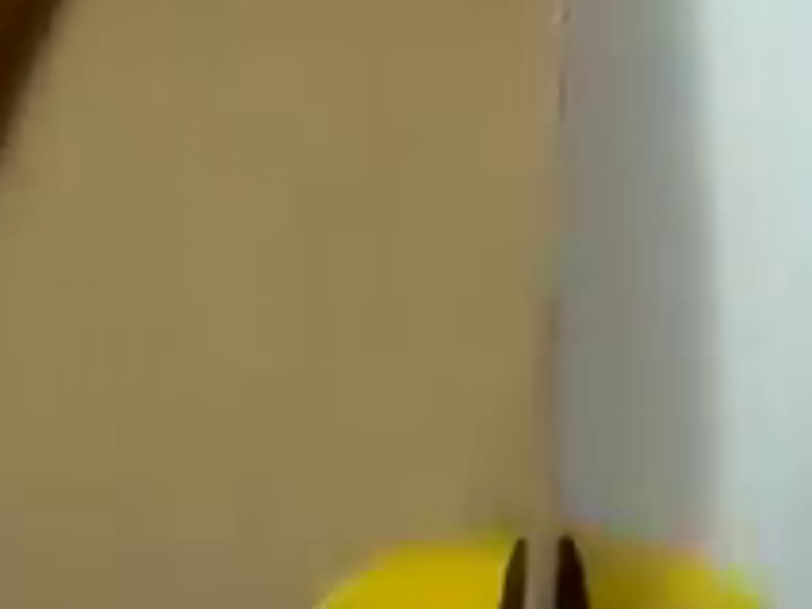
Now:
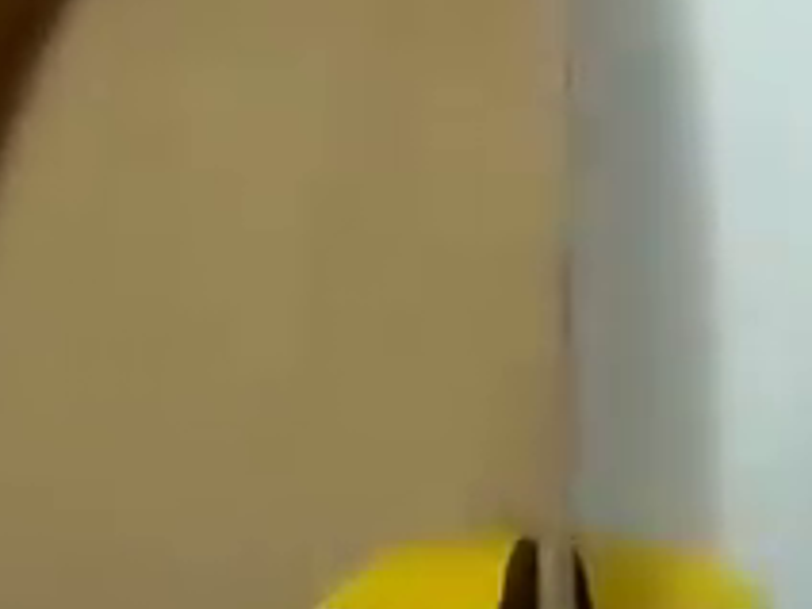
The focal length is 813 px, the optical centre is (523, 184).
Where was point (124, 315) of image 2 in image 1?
[118, 315]
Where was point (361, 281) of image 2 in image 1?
[358, 281]
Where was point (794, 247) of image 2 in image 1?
[797, 247]
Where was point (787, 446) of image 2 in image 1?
[786, 451]
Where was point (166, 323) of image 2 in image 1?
[161, 323]
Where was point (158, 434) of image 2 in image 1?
[154, 437]
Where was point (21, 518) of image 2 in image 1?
[17, 521]
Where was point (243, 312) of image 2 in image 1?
[238, 312]
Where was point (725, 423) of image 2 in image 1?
[725, 427]
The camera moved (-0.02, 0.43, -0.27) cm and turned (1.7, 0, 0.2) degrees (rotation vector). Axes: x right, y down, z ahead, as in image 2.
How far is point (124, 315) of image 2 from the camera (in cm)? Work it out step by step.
Match in image 1: (118, 315)
Lens distortion: too large to triangulate
Depth by eye ≈ 14.9 cm
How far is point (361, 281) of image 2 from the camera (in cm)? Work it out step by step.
Match in image 1: (358, 281)
Lens distortion: small
Corrected for the turn = (358, 281) rotated by (-1.7, 0, -0.2) degrees = (358, 306)
Disparity in y = 306 − 281 = 25 px
Pixels from centre = 306 − 184 = 122 px
Depth = (focal length × move down − pixels from centre × move ahead) ÷ disparity = (813 × 0.43 − 122 × (-0.27)) ÷ 25 = (349.59 − (-32.94)) ÷ 25 = 382.53 ÷ 25 = 15.3 cm
